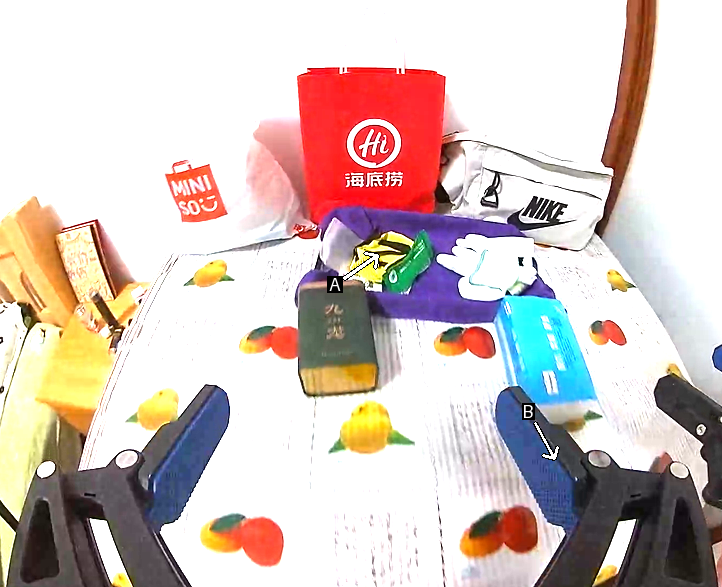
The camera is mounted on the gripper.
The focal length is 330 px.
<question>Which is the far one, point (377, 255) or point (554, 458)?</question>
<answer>point (377, 255)</answer>
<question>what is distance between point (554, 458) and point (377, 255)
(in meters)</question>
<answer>~0.425 metres</answer>
